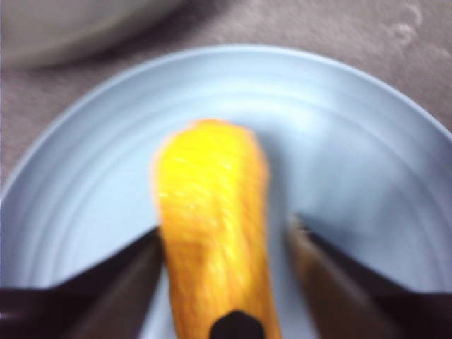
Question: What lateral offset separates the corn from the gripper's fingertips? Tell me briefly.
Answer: Looks like 0.7 centimetres left.

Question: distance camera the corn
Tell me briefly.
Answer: 10.4 centimetres.

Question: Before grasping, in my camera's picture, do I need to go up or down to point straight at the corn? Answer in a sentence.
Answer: The answer is up.

